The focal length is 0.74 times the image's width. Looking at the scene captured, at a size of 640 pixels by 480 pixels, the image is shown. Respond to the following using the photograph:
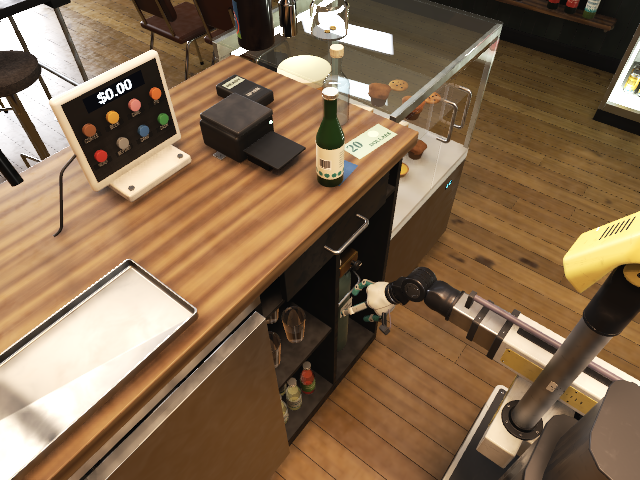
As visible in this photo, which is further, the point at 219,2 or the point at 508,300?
the point at 219,2

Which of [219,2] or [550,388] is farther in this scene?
[219,2]

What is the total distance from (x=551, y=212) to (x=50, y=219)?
2.317m

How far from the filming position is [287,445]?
1593mm

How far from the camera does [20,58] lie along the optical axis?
2.184m

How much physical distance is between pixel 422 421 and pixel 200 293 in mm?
1226

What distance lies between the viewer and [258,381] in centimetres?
113.6

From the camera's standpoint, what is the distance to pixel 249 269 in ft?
3.071

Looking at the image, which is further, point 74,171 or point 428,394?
point 428,394

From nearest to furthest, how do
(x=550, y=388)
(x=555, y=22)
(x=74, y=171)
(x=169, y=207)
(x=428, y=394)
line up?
1. (x=550, y=388)
2. (x=169, y=207)
3. (x=74, y=171)
4. (x=428, y=394)
5. (x=555, y=22)

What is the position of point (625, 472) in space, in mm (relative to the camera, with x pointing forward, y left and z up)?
(649, -413, -315)

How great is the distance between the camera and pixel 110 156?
3.417 feet

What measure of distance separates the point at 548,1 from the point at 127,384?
364.7 cm

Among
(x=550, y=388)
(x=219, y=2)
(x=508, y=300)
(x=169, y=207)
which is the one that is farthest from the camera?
(x=219, y=2)

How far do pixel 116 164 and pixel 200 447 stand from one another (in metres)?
0.650

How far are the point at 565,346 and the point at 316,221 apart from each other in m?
0.523

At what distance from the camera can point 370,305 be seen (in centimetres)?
127.4

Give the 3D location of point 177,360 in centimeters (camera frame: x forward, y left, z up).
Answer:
(81.3, 24.2, -20.4)

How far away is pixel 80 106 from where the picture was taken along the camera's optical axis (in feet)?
3.063

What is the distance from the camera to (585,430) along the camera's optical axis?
28.38 inches

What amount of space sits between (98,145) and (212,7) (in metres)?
1.930

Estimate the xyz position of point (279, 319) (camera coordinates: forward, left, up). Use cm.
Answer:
(154.9, 13.1, -25.7)

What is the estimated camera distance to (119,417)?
0.755m
